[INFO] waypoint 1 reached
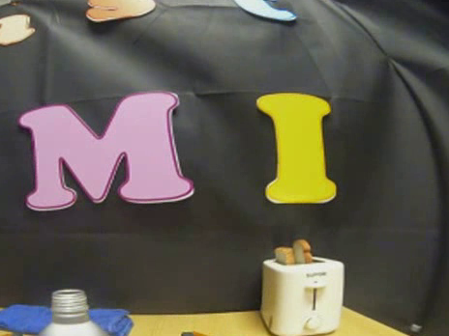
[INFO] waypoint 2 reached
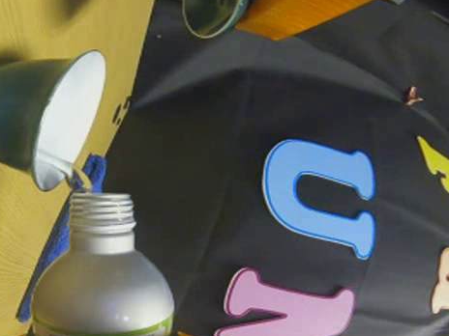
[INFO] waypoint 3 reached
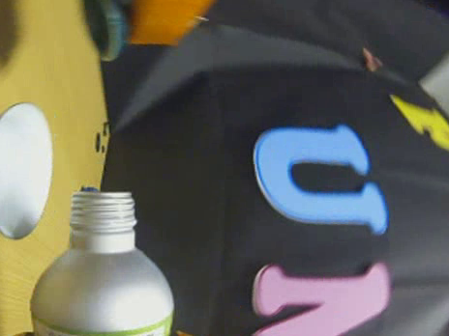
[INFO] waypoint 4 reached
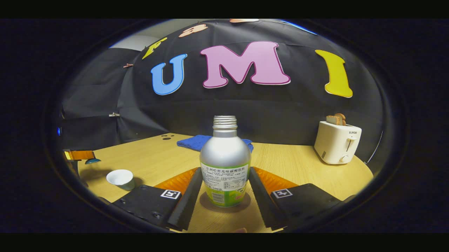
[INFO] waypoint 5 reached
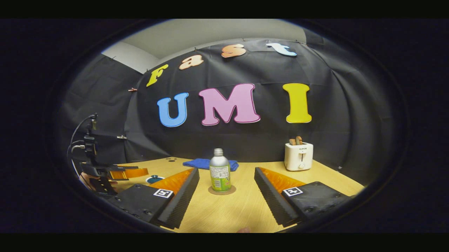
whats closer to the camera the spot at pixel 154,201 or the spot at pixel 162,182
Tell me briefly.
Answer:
It looks like the spot at pixel 154,201 is nearer.
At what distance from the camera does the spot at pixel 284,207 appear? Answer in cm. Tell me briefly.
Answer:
The spot at pixel 284,207 sits about 5.8 centimeters away.
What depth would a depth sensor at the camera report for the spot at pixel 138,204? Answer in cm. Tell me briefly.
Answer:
The spot at pixel 138,204 sits about 5.0 centimeters away.
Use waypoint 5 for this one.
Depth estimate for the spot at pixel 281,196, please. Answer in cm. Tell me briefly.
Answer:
The depth is 7.3 centimeters.
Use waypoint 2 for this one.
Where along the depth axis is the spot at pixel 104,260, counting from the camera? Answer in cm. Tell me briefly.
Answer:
Somewhere near 10.7 centimeters.
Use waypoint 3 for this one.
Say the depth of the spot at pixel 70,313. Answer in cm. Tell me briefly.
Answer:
The depth is 9.0 centimeters.
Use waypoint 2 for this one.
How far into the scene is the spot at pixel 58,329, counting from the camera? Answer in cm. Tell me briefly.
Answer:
About 8.8 centimeters.
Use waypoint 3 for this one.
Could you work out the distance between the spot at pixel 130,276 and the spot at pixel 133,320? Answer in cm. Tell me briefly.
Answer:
roughly 1.9 centimeters
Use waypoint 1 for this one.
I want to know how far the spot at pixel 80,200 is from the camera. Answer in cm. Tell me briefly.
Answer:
72.0 centimeters, roughly.
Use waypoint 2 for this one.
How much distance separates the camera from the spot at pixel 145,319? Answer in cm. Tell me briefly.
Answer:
Maybe 10.1 centimeters.
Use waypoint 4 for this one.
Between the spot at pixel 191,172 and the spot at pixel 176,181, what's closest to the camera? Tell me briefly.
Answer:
The nearer one is the spot at pixel 176,181.
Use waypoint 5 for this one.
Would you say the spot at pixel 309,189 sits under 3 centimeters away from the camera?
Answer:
no
